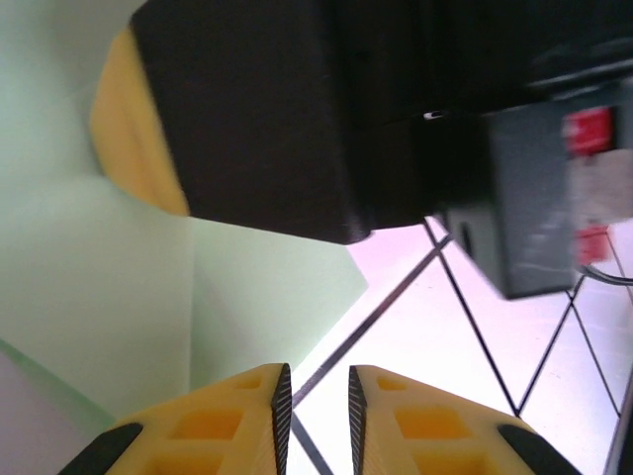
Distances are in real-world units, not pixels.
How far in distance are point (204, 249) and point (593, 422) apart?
0.279 metres

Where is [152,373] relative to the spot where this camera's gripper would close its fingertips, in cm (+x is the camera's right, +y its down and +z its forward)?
(-4.4, 0.1, 0.9)

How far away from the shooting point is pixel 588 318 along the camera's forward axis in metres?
0.271

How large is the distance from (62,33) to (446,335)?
0.575ft

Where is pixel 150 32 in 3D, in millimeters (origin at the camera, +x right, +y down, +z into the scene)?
(-28, -35, 66)

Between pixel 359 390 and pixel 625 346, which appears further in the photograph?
pixel 625 346

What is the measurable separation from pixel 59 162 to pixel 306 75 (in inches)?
2.78

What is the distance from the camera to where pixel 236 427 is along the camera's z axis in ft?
0.227

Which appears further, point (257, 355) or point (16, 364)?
point (257, 355)

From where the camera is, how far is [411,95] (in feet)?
0.222

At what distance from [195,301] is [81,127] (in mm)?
55

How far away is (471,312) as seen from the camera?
0.622ft

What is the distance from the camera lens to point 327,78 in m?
0.064

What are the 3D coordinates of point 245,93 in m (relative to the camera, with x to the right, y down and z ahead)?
(-0.012, -0.025, 0.066)

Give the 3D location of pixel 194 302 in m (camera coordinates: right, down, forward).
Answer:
(-0.034, 0.018, 0.112)

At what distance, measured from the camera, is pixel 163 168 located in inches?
2.91

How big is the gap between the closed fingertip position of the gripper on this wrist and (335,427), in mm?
51

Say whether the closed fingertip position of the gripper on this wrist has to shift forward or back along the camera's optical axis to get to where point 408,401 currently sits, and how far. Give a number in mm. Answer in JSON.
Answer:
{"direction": "back", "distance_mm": 23}

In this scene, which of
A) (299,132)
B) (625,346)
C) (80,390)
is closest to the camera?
(299,132)

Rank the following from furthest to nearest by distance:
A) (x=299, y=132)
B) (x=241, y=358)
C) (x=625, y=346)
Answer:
(x=625, y=346) > (x=241, y=358) > (x=299, y=132)

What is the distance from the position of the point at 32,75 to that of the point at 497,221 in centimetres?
11.1

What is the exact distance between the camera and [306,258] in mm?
136

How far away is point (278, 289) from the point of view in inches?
5.05

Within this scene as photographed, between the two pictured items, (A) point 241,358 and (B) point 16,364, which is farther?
(A) point 241,358

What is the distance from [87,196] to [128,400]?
53mm

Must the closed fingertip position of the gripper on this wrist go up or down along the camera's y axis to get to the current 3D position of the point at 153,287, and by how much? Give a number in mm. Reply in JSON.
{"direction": "up", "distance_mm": 21}

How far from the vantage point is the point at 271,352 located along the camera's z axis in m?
0.124
